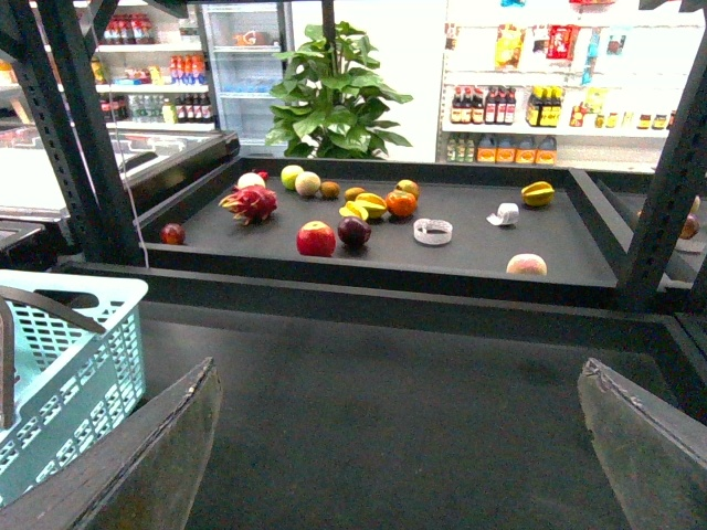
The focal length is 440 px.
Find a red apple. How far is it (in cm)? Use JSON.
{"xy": [315, 236], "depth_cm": 101.2}
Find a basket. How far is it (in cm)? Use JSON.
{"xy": [74, 383], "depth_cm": 49.1}
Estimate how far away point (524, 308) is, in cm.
76.1
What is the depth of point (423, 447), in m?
0.603
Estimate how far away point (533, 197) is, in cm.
129.1
